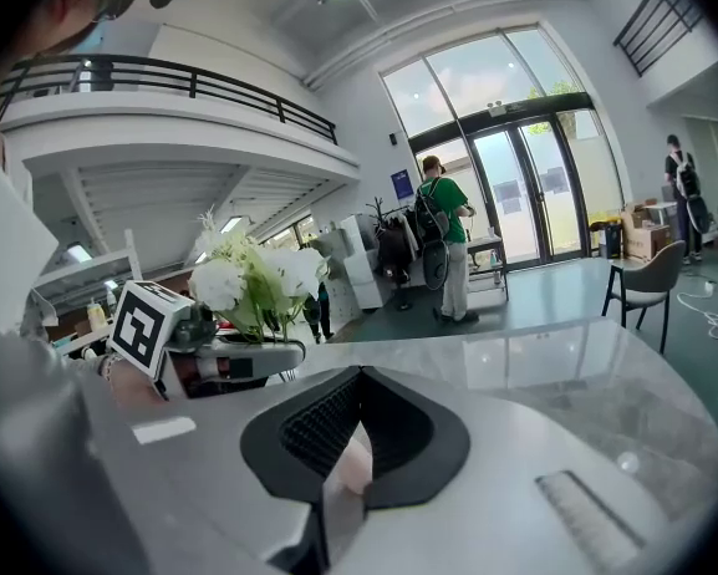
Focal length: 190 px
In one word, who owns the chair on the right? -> Unknown
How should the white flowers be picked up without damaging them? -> Hold them gently by the stems and avoid squeezing the petals.
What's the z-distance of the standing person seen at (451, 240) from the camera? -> roughly 1.65 m
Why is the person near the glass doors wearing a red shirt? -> The shirt of the person near the glass doors is green, not red.
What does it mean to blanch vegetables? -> Boil briefly, then cool in ice water
